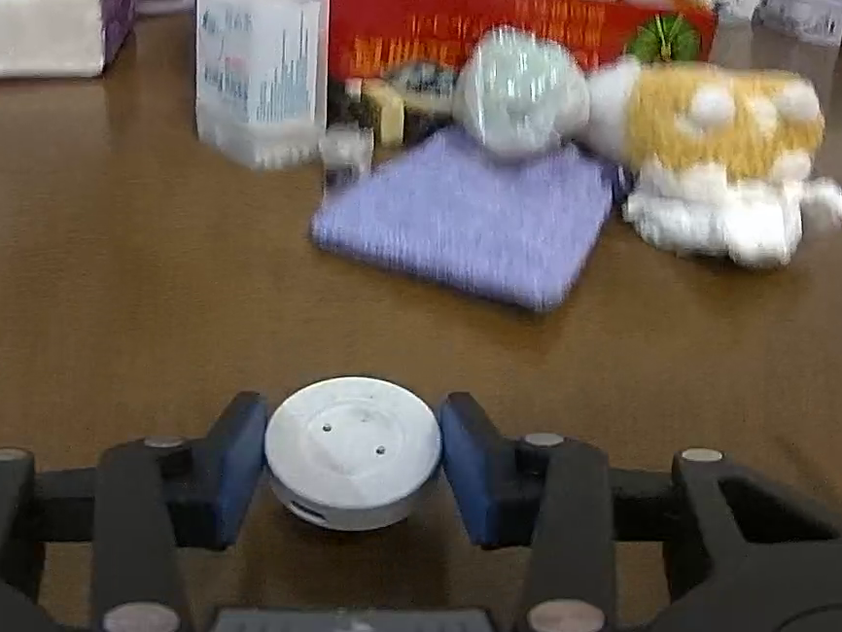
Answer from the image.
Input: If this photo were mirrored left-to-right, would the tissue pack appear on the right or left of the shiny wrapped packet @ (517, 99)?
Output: right
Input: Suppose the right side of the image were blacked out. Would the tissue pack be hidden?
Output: no
